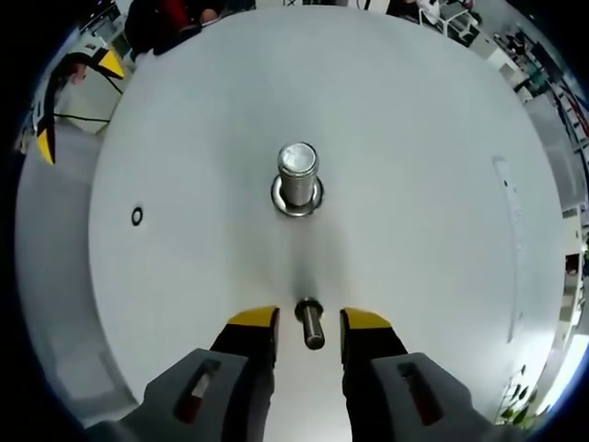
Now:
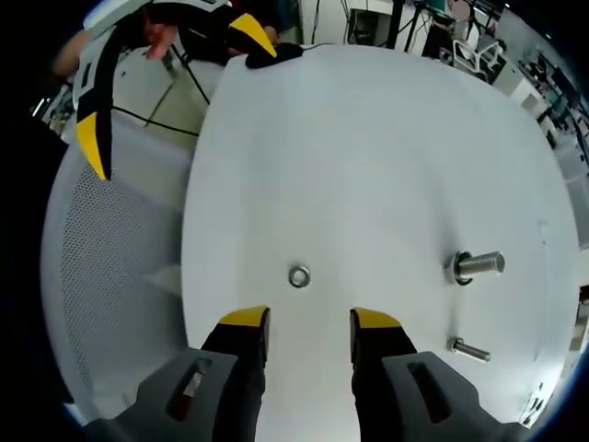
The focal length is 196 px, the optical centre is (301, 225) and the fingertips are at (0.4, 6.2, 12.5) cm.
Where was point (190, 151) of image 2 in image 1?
[103, 137]
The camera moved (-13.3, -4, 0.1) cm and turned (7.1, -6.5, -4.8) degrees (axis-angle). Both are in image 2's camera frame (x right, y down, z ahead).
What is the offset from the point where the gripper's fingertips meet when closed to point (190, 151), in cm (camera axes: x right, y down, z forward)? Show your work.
Match in image 1: (103, 137)
Lens distortion: too large to triangulate
Depth by eye ≈ 21.5 cm
Right of the camera ≈ -14.6 cm
Down from the camera ≈ -9.7 cm
Offset = (right, down, depth) - fingertips = (-14.6, -9.7, 21.5) - (0.4, 6.2, 12.5) = (-15.0, -15.9, 9.0) cm
Between the fingers? no
